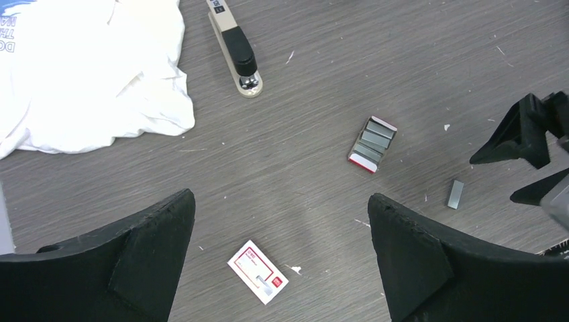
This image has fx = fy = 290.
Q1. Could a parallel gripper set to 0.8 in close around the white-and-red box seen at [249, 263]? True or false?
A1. False.

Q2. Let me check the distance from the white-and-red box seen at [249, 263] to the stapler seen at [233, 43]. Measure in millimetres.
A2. ~268 mm.

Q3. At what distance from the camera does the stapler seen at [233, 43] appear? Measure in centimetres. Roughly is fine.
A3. ~36 cm.

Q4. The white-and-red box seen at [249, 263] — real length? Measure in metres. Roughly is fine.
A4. ~0.07 m.

